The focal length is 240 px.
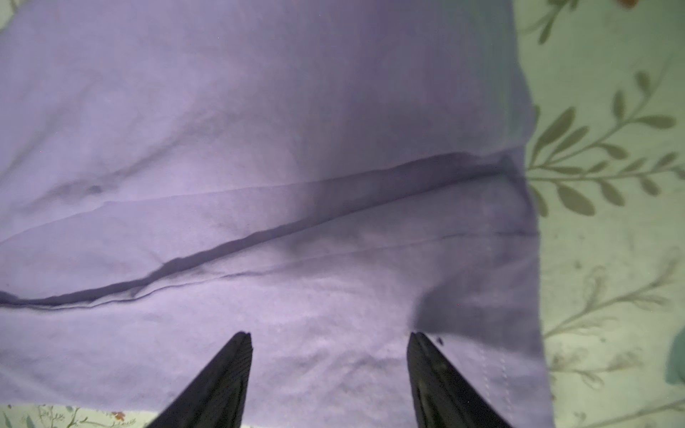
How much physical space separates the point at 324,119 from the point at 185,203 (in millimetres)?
78

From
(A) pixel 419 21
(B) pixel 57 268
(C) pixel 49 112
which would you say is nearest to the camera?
(A) pixel 419 21

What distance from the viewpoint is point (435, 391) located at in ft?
0.235

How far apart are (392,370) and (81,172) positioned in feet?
0.608

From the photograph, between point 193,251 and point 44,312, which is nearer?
point 193,251

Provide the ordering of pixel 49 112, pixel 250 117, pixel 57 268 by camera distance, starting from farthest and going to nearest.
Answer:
pixel 57 268 > pixel 49 112 > pixel 250 117

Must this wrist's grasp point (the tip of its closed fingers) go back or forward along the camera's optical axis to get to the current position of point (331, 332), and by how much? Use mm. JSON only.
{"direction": "forward", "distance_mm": 26}

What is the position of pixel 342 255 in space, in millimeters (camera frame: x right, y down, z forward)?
(5, 20, 106)

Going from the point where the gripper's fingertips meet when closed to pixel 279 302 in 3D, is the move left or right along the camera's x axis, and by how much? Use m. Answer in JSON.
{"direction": "left", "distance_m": 0.024}

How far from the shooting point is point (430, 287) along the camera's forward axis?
0.328ft

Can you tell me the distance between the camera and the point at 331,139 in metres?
0.095

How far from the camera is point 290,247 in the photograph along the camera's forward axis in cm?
11.1

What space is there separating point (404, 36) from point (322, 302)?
0.351ft

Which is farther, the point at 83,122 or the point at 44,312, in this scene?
the point at 44,312

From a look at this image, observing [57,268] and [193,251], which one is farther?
[57,268]

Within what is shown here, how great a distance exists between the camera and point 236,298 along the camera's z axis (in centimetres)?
12.6

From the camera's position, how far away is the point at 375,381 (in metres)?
0.120

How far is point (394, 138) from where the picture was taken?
8.9 cm

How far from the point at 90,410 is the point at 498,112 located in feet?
1.127

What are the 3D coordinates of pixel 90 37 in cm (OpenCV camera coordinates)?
(-10.6, -7.1, 10.6)

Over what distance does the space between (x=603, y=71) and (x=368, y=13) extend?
7.2 centimetres

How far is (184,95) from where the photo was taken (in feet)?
0.336

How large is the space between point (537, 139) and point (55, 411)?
405mm

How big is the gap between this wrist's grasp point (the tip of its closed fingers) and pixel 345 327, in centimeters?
2.5

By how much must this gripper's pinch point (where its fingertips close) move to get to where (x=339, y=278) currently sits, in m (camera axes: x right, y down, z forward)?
(0.006, -0.021, 0.015)

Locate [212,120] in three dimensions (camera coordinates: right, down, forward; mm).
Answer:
(-50, -35, 103)

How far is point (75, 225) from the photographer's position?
0.136 m
